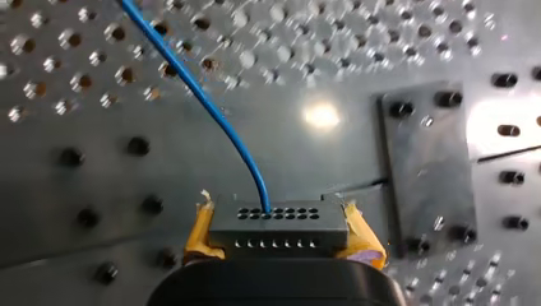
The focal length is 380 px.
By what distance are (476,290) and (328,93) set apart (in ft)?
0.52

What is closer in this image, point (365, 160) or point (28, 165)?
point (28, 165)

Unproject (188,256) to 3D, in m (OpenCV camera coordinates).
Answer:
(-0.026, 0.029, 0.121)

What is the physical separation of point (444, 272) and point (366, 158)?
0.09 meters

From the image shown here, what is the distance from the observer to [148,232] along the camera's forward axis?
194mm

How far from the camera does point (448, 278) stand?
0.778 feet

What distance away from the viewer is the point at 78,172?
0.18 m

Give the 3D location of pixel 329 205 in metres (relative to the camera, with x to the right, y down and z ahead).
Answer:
(0.020, 0.014, 0.130)

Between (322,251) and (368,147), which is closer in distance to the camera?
(322,251)

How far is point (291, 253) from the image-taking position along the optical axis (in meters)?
0.12

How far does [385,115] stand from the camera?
21.1 cm

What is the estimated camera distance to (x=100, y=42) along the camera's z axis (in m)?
0.18

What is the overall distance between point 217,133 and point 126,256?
0.08 m

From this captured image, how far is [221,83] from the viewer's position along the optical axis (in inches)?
7.60

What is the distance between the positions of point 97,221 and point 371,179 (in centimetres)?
14.6

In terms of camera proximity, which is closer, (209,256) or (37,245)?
(209,256)

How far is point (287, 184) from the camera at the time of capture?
0.21 m
